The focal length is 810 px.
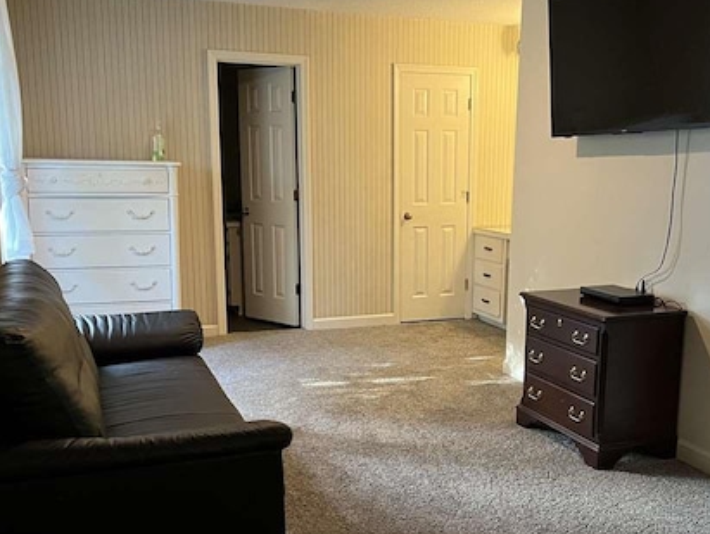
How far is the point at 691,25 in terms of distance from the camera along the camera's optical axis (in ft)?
10.1

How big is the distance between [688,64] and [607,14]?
0.59 m

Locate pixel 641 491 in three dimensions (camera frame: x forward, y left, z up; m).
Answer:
(3.09, -1.14, -0.89)

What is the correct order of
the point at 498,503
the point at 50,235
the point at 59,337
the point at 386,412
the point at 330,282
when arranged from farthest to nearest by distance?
the point at 330,282
the point at 50,235
the point at 386,412
the point at 498,503
the point at 59,337

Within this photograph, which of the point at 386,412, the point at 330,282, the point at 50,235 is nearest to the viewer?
the point at 386,412

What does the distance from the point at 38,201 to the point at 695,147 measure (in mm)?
3812

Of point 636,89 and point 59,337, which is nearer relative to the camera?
point 59,337

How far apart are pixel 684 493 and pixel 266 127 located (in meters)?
4.22

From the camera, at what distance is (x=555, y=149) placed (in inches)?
170

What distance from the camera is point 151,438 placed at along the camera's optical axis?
2151 mm

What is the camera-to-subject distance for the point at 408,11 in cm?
569

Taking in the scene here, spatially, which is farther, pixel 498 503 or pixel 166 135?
pixel 166 135

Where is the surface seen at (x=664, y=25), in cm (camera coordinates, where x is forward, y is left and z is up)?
(324, -125, 98)

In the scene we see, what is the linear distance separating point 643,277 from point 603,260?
0.32 m

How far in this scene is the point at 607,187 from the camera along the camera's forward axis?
3898 millimetres

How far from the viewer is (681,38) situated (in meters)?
3.15

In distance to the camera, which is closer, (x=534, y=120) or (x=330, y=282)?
(x=534, y=120)

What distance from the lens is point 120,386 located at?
3101 millimetres

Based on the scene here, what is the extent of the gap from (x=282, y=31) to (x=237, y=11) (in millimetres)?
327

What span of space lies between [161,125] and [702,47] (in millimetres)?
3681

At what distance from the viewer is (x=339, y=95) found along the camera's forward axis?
5948mm

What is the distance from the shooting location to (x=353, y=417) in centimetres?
402

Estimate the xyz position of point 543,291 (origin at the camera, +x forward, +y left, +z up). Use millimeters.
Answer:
(4137, -978, -126)
